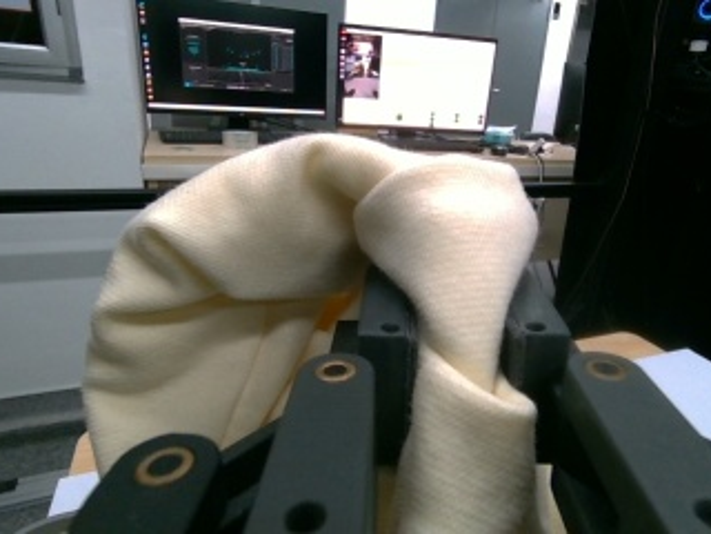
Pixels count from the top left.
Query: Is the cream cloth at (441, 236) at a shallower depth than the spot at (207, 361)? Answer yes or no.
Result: yes
